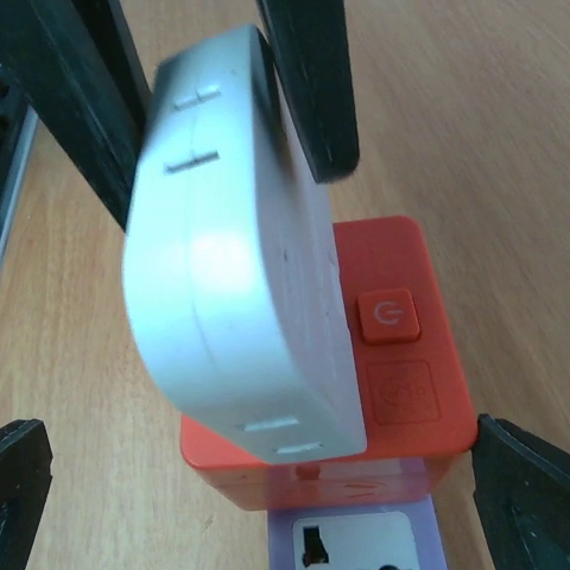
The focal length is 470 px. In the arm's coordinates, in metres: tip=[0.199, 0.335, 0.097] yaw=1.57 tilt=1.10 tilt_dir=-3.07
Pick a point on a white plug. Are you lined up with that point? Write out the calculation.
White plug: pixel (234, 309)
Where the gripper would land if it went straight down: (258, 447)
Gap right in the image ~ 0.006 m (measured parallel to the ground, though from here the point appears left of the landing spot)
Gap up in the image ~ -0.004 m
Image right, in the arm's axes = (cos(yaw), sin(yaw)) = (cos(1.57), sin(1.57)) = (0.001, 1.000)
Image up, in the arm's axes = (-sin(yaw), cos(yaw)) = (-1.000, 0.001)
Move = gap right * image right + gap up * image up = 0.006 * (0.001, 1.000) + (-0.004) * (-1.000, 0.001) = (0.004, 0.006) m
Target = tip + move = (0.199, 0.335) + (0.004, 0.006) = (0.203, 0.341) m
Length of the move = sqrt(0.004**2 + 0.006**2) = 0.007 m
Lined up (within 0.02 m)? 0.007 < 0.02, so yes
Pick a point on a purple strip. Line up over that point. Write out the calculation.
Purple strip: pixel (354, 539)
Where the gripper would land if it went straight down: (258, 447)
Gap right in the image ~ 0.019 m
Gap up in the image ~ -0.009 m
Image right, in the arm's axes = (cos(yaw), sin(yaw)) = (cos(1.57), sin(1.57)) = (0.001, 1.000)
Image up, in the arm's axes = (-sin(yaw), cos(yaw)) = (-1.000, 0.001)
Move = gap right * image right + gap up * image up = 0.019 * (0.001, 1.000) + (-0.009) * (-1.000, 0.001) = (0.009, 0.019) m
Target = tip + move = (0.199, 0.335) + (0.009, 0.019) = (0.208, 0.354) m
Length of the move = sqrt(0.009**2 + 0.019**2) = 0.021 m
Lined up before the move (within 0.02 m)? 0.021 >= 0.02, so no
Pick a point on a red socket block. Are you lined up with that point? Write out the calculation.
Red socket block: pixel (403, 380)
Where the gripper would land if it went straight down: (258, 447)
Gap right in the image ~ 0.030 m
Gap up in the image ~ 0.011 m
Image right, in the arm's axes = (cos(yaw), sin(yaw)) = (cos(1.57), sin(1.57)) = (0.001, 1.000)
Image up, in the arm's axes = (-sin(yaw), cos(yaw)) = (-1.000, 0.001)
Move = gap right * image right + gap up * image up = 0.030 * (0.001, 1.000) + 0.011 * (-1.000, 0.001) = (-0.011, 0.030) m
Target = tip + move = (0.199, 0.335) + (-0.011, 0.030) = (0.188, 0.365) m
Length of the move = sqrt((-0.011)**2 + 0.030**2) = 0.032 m
Lined up (within 0.02 m)? 0.032 >= 0.02, so no
